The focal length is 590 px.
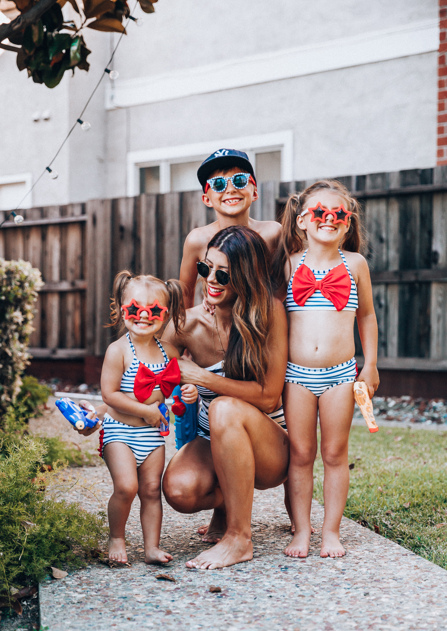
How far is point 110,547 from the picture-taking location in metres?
2.37

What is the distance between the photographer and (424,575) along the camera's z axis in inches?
87.8

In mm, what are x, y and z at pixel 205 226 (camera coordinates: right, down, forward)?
(-98, -476, 3174)

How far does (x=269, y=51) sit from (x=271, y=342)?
7.10 metres

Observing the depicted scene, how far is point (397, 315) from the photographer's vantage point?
618 cm

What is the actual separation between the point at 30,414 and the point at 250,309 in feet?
9.07

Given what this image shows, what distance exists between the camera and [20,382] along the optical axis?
4999 mm

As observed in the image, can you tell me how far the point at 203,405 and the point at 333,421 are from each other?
0.63 meters

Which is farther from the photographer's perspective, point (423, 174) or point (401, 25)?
point (401, 25)

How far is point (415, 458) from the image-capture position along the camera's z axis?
438 cm

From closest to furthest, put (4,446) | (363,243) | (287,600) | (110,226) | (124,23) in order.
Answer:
(287,600)
(363,243)
(4,446)
(110,226)
(124,23)

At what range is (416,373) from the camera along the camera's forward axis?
6.17 meters

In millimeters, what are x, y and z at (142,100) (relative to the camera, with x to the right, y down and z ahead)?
(-1287, -3435, 9413)

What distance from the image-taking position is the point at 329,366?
2557mm

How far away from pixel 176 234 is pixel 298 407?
186 inches

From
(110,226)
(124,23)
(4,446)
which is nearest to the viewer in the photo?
(4,446)

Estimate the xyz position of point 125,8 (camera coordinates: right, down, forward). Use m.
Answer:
(-0.41, -1.29, 2.47)

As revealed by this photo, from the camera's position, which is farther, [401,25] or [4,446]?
[401,25]

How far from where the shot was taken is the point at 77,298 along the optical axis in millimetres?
7976

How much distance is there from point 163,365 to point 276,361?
48 centimetres

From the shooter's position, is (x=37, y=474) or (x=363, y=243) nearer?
(x=37, y=474)

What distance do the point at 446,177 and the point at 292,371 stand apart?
4133 millimetres

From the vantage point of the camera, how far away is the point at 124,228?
24.3 feet
